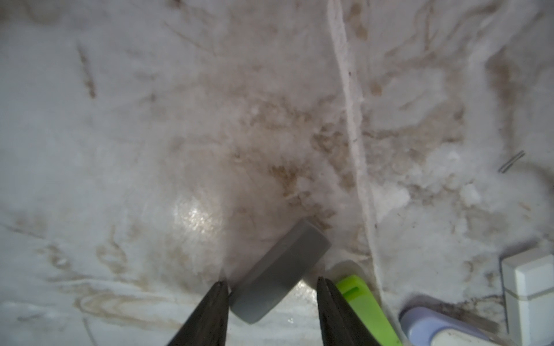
the lime-green usb flash drive offset left or right:
3.7 centimetres to the right
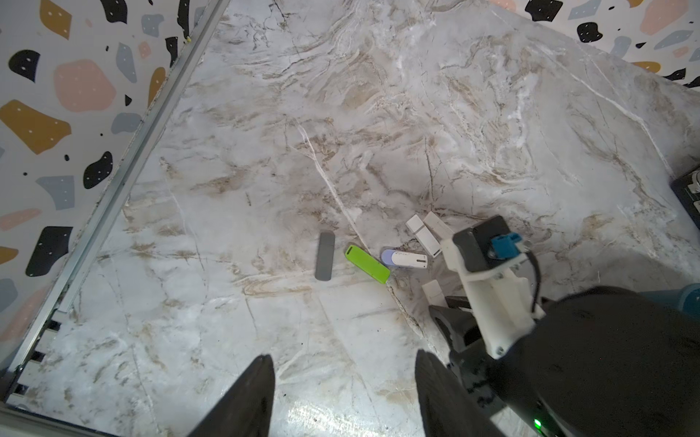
the lime-green usb flash drive offset left or right:
1.5 centimetres to the right
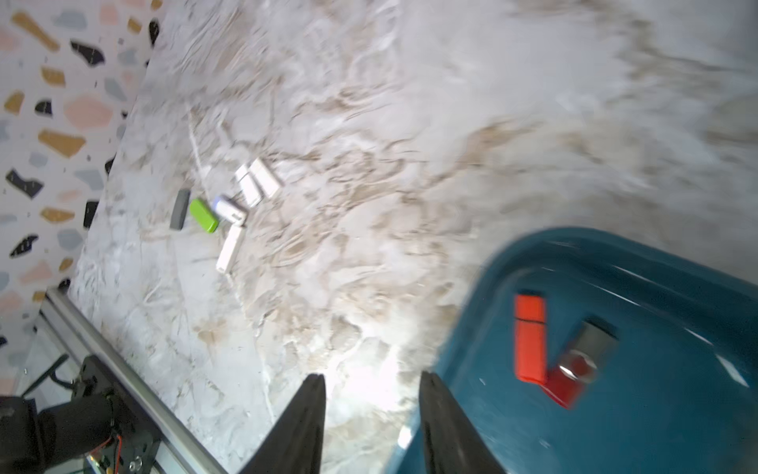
the orange-red usb flash drive offset left or right:
10.8 centimetres to the right
